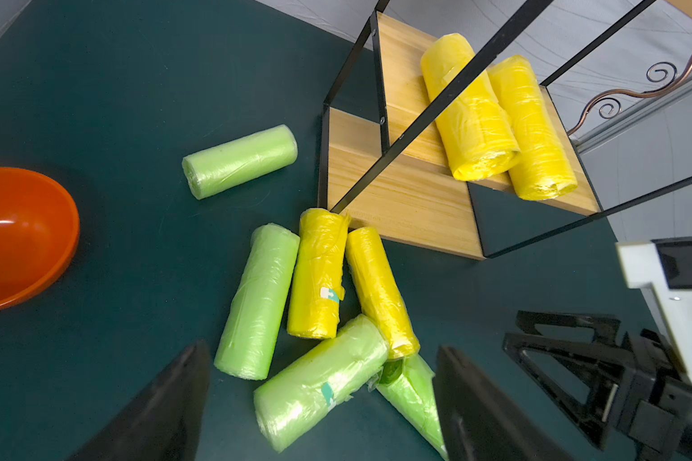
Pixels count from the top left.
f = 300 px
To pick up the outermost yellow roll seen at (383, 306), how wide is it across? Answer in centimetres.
4.5 centimeters
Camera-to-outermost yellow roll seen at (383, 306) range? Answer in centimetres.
33.4 centimeters
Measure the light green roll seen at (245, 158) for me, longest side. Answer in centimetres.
13.9 centimeters
